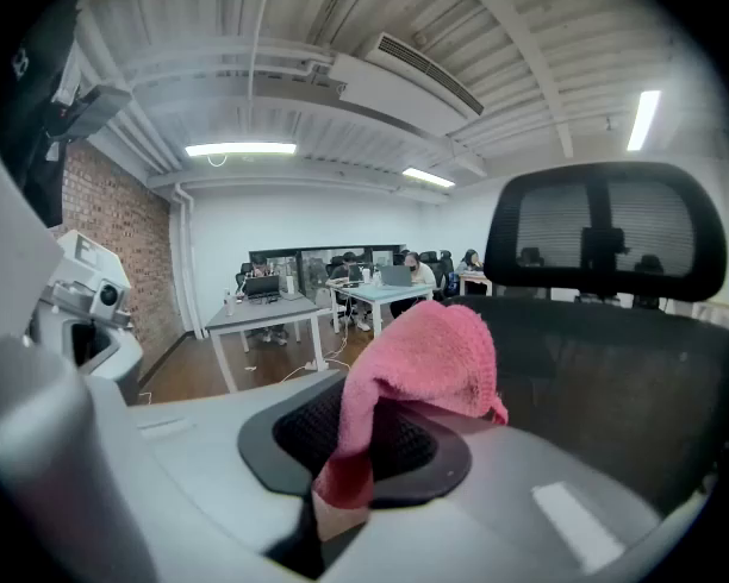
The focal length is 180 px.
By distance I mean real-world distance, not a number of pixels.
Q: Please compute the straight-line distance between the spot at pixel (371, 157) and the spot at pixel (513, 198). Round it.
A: about 362 centimetres
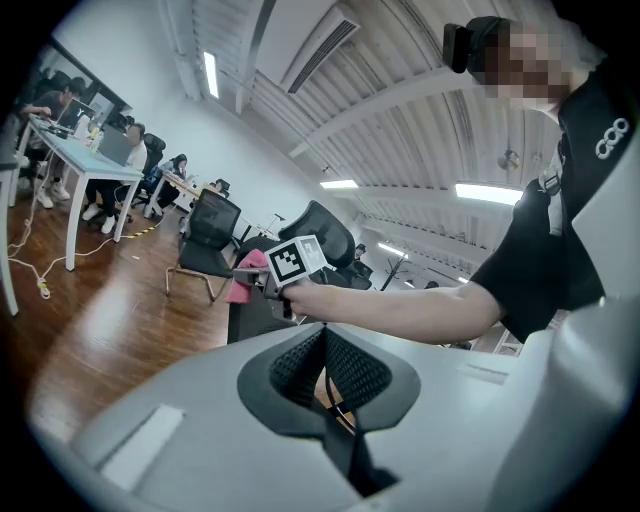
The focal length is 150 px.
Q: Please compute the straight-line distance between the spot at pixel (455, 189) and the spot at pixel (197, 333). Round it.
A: about 356 centimetres
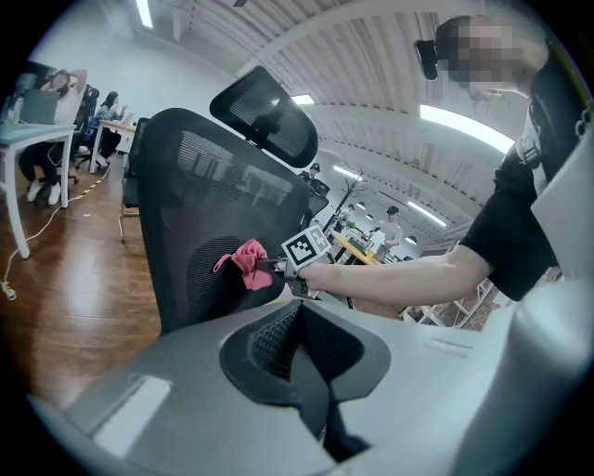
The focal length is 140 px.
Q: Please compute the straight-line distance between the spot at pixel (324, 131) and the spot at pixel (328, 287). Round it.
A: about 473 centimetres
